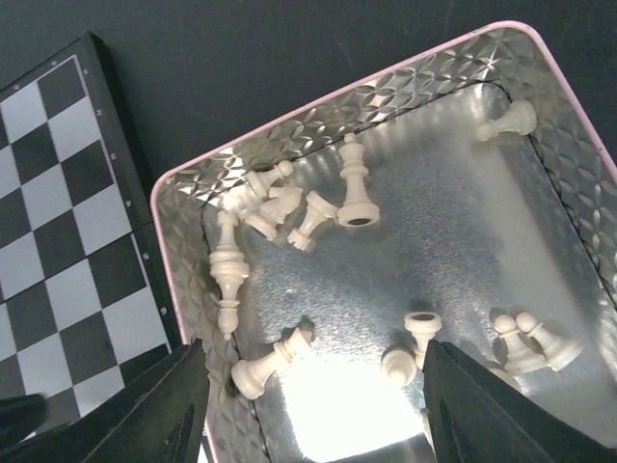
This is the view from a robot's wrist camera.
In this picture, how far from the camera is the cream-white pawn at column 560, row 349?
approx. 15.0 cm
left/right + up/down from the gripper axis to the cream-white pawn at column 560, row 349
10.0 cm to the right, then 3.6 cm down
